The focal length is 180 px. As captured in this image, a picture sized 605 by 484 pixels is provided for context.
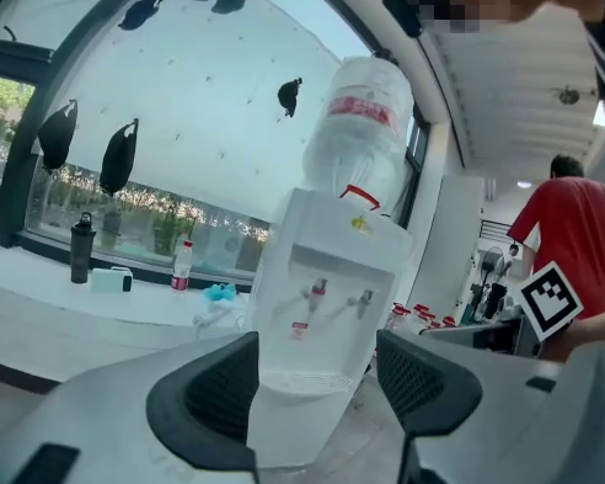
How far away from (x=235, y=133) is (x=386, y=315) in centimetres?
93.5

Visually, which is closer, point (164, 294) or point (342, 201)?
point (342, 201)

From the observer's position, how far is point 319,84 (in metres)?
0.944

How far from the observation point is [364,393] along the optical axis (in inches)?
33.64

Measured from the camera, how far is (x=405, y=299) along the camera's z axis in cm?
160.9

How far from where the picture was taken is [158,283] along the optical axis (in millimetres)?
669

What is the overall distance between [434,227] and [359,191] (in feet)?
5.427

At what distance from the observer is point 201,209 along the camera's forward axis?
0.781 m

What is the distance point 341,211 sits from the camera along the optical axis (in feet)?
1.073

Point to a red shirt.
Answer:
(573,234)

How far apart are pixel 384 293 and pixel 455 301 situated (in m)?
1.484

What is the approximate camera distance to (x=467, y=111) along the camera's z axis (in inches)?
60.02

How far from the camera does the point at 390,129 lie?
1.244 feet

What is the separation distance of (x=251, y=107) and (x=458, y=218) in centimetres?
186.2

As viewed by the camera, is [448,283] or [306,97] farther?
[448,283]

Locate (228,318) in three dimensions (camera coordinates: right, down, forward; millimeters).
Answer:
(-272, 273, 625)

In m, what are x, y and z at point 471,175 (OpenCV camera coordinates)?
(2.764, -1.131, 2.282)

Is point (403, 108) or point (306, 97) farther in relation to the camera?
point (306, 97)
